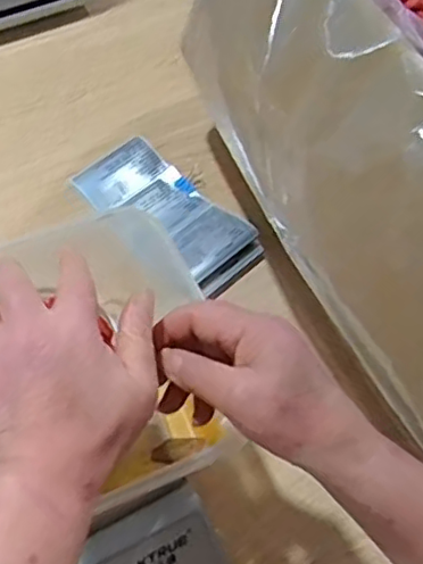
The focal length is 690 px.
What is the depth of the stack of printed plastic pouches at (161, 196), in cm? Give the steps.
Edges: (98, 159), (244, 276)
Real size ~ 18.5 cm
Size in pixels = sqrt((244 - 98)**2 + (276 - 159)**2) = 187 px
Distance = focal length * real size / size in pixels = 690 * 18.5 / 187 = 68.3 cm
